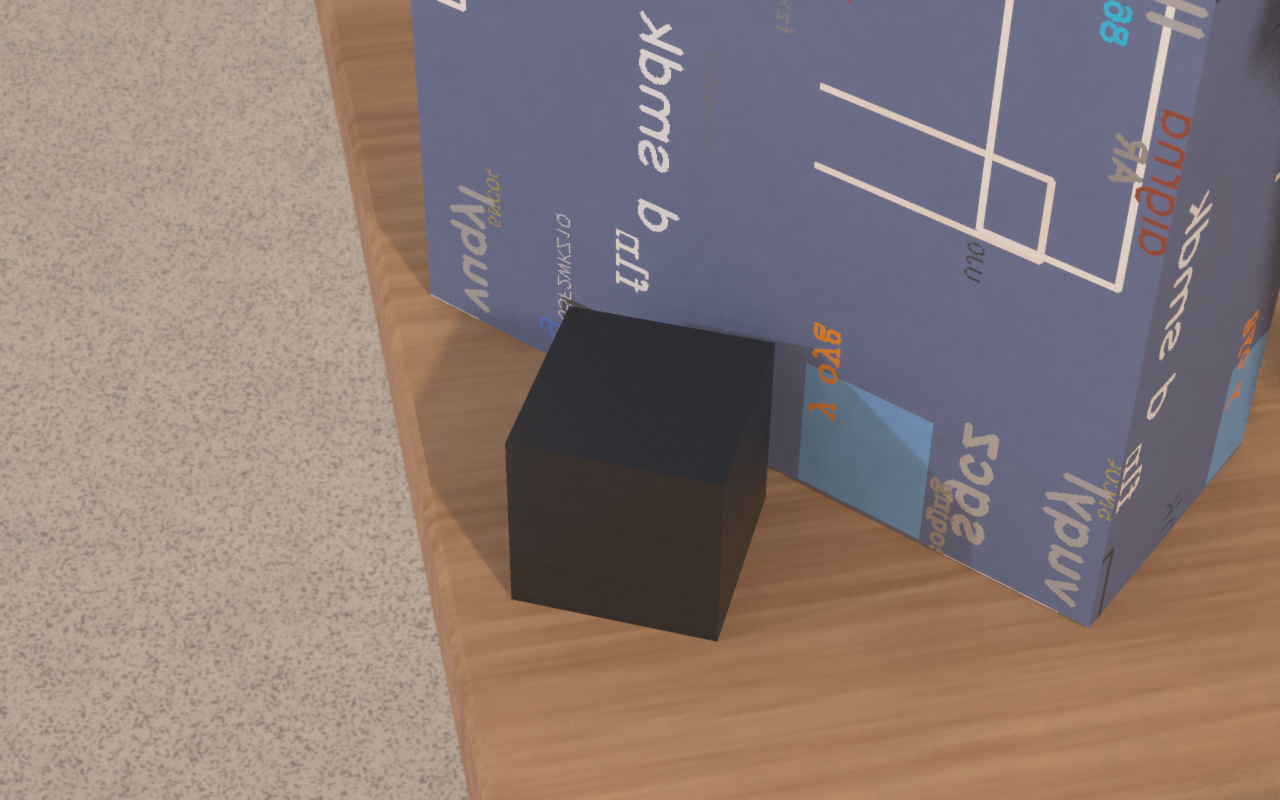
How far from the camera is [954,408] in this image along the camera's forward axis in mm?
406

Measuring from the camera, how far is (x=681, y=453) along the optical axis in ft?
1.288

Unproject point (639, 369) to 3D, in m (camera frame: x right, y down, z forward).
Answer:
(0.000, -0.005, 0.409)

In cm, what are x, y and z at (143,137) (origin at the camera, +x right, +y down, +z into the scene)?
(-45.2, -23.9, 208.2)

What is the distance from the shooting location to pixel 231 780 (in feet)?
5.007

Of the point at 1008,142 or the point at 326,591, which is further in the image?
the point at 326,591

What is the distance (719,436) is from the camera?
396 mm

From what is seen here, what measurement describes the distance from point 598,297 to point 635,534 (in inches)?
2.65

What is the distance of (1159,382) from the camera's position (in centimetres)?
38.6

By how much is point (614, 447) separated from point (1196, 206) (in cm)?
10.5

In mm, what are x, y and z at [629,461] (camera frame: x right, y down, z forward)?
(-2, 11, 391)

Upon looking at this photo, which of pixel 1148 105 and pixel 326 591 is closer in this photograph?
pixel 1148 105

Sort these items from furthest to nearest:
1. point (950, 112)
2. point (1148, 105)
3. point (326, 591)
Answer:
1. point (326, 591)
2. point (950, 112)
3. point (1148, 105)

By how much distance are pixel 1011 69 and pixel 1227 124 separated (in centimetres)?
3.5

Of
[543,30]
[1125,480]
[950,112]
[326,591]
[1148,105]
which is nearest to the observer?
[1148,105]

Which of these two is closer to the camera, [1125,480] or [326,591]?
[1125,480]

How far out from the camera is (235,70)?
216.5 centimetres

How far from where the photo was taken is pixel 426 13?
0.437 meters

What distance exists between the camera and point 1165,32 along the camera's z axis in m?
0.336

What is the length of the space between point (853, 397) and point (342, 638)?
124.0 cm

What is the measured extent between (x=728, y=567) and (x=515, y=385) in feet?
0.252

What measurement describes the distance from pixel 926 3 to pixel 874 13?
0.011 m

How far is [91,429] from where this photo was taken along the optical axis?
1.785 metres
